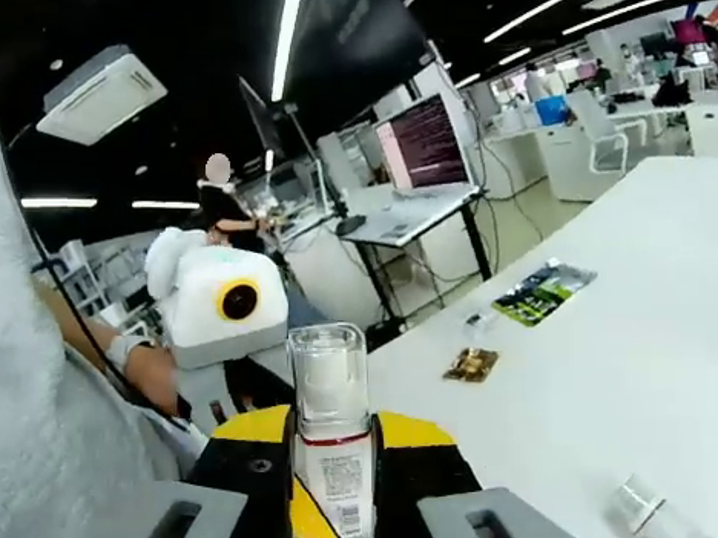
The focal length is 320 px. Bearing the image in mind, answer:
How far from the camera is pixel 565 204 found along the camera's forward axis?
243.7 centimetres

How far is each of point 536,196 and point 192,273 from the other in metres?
3.488

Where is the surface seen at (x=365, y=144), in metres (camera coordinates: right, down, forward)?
(0.142, -2.122, 5.264)

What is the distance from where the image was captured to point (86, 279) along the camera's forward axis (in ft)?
11.215

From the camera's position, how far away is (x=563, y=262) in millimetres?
497

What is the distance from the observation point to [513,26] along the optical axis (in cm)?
381.0

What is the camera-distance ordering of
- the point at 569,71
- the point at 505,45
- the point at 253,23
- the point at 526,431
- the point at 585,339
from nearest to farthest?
the point at 526,431 < the point at 585,339 < the point at 253,23 < the point at 569,71 < the point at 505,45

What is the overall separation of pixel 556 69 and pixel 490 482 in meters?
6.135

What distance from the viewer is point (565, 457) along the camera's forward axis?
8.26 inches

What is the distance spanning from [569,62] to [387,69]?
561.8 centimetres

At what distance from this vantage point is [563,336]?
35.0 centimetres

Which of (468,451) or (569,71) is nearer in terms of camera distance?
(468,451)

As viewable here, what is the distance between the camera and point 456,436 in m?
0.301

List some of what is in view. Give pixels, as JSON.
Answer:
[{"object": "small bottle", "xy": [658, 531]}]

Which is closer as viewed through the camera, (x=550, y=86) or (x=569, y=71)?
(x=550, y=86)

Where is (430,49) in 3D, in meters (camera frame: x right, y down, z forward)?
(0.136, -0.391, 0.475)

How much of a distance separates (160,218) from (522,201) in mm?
5172

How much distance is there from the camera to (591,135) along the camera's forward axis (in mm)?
1514
